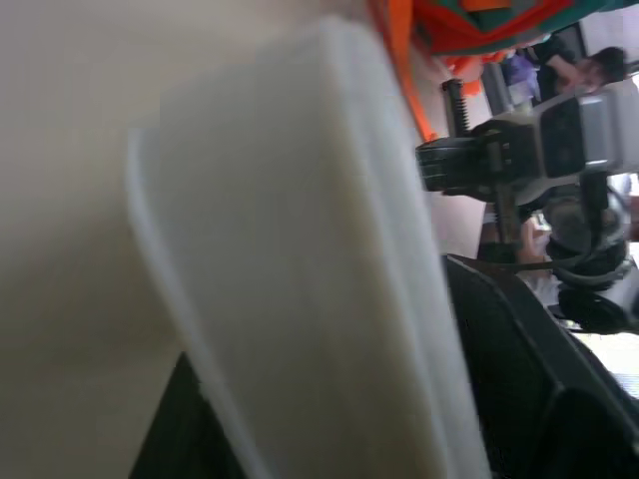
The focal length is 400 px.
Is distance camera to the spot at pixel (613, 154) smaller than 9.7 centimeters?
No

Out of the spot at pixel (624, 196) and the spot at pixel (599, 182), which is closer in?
The spot at pixel (599, 182)

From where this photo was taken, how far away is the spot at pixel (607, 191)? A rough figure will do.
23 centimeters

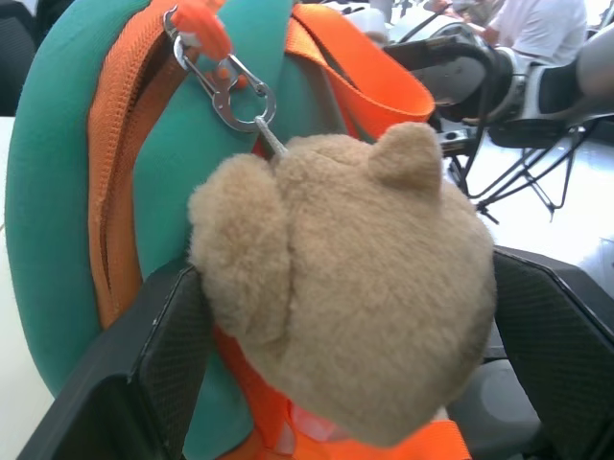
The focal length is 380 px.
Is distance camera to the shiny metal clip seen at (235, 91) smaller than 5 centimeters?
No

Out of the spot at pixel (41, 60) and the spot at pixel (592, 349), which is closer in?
The spot at pixel (592, 349)

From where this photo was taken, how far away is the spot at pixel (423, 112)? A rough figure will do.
14 centimeters

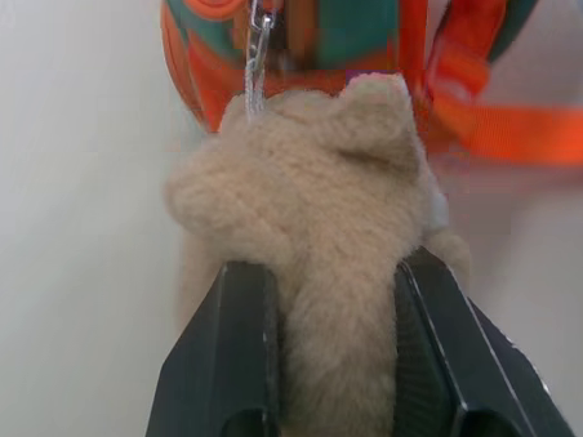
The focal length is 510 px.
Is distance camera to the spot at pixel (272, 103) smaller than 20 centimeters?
Yes

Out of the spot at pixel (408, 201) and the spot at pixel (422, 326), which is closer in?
The spot at pixel (422, 326)

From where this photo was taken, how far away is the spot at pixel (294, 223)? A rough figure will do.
8 centimeters

